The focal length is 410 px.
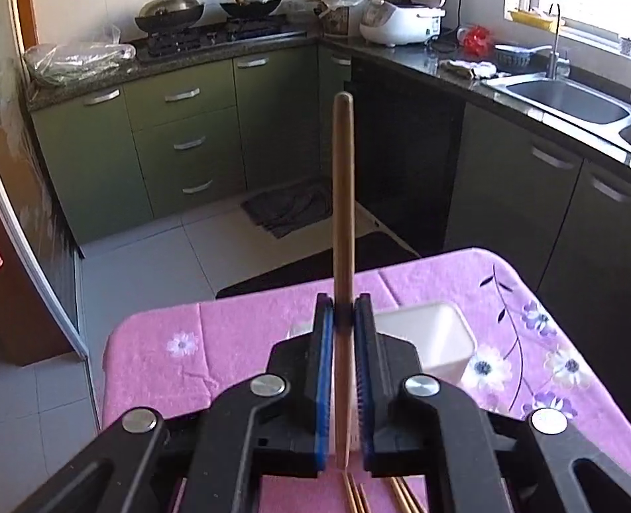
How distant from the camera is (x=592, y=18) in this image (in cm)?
110.0

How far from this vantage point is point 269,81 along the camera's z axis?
1.664 m

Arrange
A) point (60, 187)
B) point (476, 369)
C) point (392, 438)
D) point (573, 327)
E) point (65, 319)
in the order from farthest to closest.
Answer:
point (60, 187), point (65, 319), point (573, 327), point (476, 369), point (392, 438)

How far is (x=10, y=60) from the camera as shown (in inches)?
42.72

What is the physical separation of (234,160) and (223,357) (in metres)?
1.474

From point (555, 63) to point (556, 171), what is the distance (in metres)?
0.566

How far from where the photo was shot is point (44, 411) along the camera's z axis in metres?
1.125

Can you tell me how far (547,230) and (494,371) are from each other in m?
0.678

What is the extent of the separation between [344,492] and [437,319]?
0.201 metres

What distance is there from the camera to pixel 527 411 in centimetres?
40.6

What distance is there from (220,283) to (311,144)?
0.835m

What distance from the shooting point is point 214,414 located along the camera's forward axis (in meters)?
0.074

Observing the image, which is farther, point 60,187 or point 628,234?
point 60,187

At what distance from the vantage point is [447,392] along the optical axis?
7.8cm

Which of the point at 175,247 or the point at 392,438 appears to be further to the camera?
the point at 175,247

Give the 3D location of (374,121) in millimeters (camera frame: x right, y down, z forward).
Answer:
(222, -511, 1481)

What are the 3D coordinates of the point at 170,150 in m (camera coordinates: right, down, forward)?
(-0.635, -0.442, 1.644)

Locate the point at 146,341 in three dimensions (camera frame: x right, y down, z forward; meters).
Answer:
(-0.227, 0.118, 0.512)

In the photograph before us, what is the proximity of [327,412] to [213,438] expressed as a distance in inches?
0.97

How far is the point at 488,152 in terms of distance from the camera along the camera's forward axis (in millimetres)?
1046

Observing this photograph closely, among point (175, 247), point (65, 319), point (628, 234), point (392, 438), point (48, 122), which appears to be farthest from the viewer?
point (175, 247)

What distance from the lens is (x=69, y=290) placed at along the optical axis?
4.584 ft

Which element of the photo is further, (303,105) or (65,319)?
(303,105)
